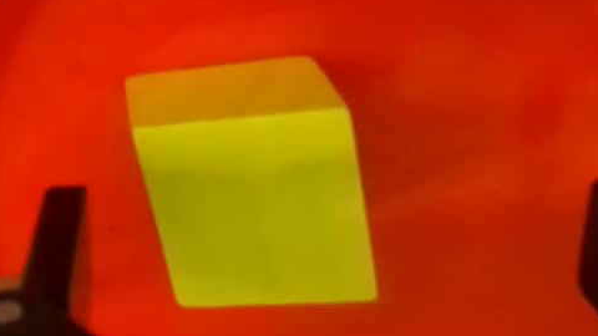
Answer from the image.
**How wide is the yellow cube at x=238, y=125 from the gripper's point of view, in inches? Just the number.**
1.5

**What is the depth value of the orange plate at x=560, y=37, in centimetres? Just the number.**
16.8

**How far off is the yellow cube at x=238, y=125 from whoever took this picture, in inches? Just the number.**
6.2

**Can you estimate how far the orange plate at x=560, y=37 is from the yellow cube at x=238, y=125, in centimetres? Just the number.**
6.3

